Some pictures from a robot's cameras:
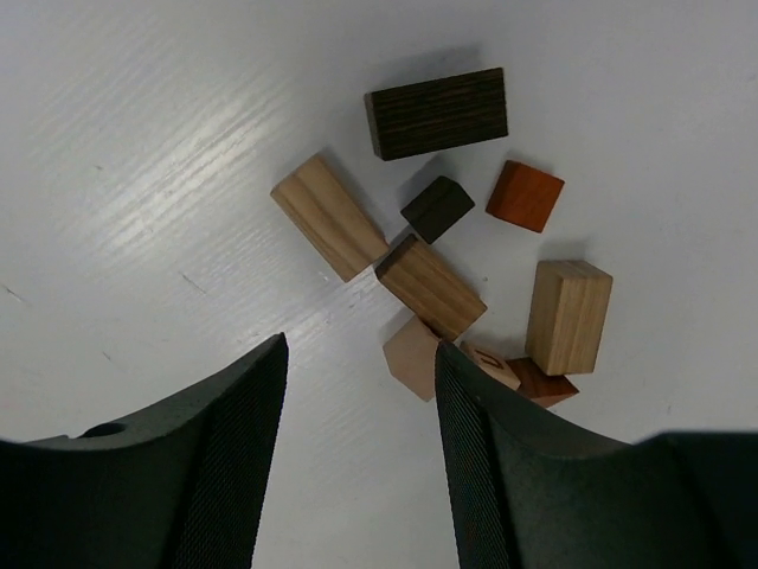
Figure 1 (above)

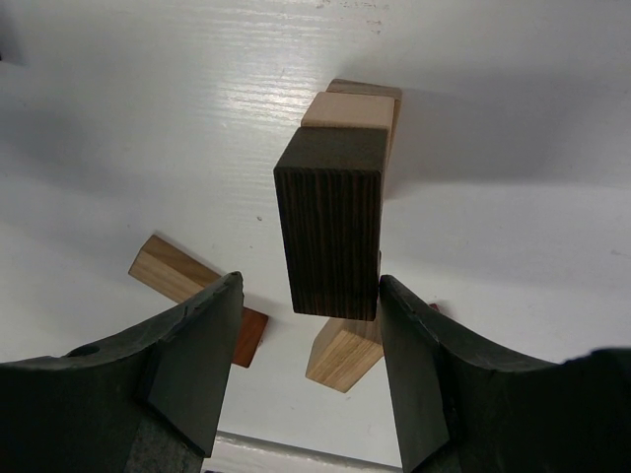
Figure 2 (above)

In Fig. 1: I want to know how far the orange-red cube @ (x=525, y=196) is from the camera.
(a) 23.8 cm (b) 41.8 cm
(a) 23.8 cm

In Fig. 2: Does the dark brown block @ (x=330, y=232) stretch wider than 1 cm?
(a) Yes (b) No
(a) Yes

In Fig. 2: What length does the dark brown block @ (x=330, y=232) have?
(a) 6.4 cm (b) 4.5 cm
(a) 6.4 cm

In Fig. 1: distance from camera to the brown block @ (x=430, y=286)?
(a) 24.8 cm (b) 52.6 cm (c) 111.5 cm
(a) 24.8 cm

